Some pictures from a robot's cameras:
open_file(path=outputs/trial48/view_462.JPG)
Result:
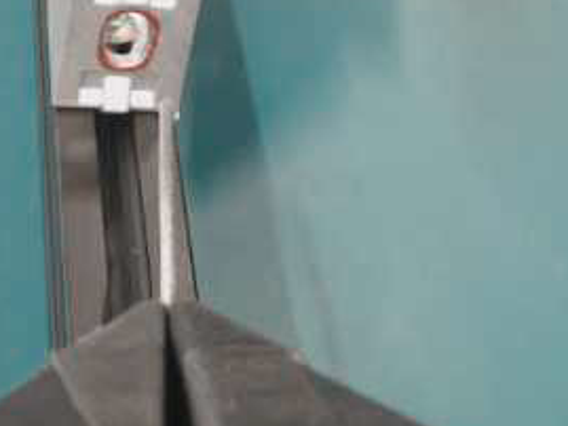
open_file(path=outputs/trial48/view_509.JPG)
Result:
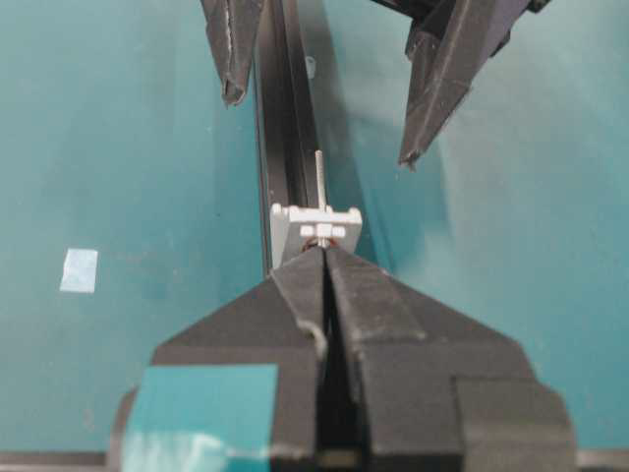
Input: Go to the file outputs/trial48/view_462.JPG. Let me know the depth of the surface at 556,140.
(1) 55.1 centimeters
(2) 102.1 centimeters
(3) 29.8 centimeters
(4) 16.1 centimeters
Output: 3
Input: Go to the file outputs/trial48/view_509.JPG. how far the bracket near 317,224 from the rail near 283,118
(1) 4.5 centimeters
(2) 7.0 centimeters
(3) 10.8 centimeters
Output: 2
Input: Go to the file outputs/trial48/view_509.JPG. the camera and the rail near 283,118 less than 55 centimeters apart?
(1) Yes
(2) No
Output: 1
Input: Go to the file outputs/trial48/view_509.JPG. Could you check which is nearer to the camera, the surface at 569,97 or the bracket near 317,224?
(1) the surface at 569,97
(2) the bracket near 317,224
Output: 2
